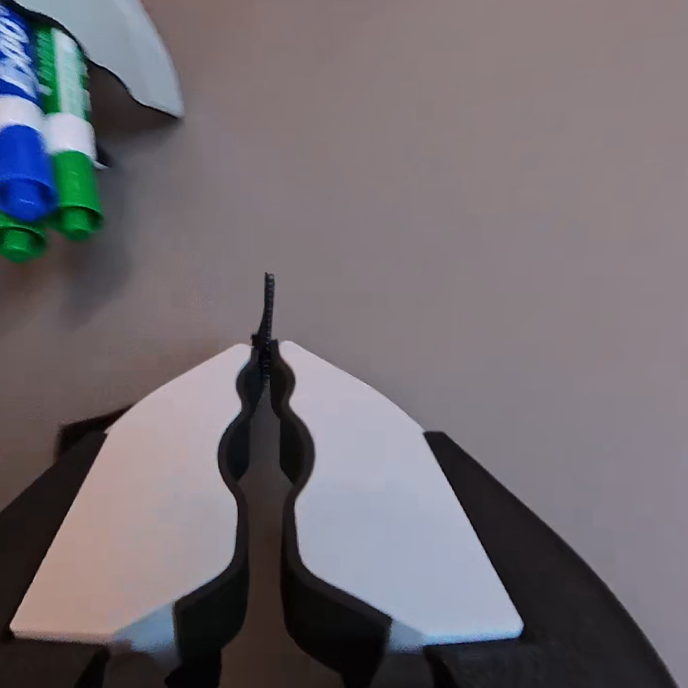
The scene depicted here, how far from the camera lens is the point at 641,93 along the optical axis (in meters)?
0.157

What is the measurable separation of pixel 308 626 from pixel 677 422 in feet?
0.326

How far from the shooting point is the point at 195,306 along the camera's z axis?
0.196 m

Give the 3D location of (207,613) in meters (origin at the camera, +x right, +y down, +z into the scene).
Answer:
(-0.018, 0.036, 0.064)

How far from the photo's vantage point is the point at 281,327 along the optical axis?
178 millimetres

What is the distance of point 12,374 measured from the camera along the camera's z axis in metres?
0.228

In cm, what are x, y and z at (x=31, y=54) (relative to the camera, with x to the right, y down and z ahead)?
(-10.9, -9.9, 17.5)

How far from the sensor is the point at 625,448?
131 mm

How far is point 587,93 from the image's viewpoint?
0.163m

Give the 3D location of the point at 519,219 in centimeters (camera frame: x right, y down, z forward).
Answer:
(4.6, -3.3, 15.8)

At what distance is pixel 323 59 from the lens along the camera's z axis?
0.210 meters

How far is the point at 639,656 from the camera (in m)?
0.064

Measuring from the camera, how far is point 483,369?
148 mm
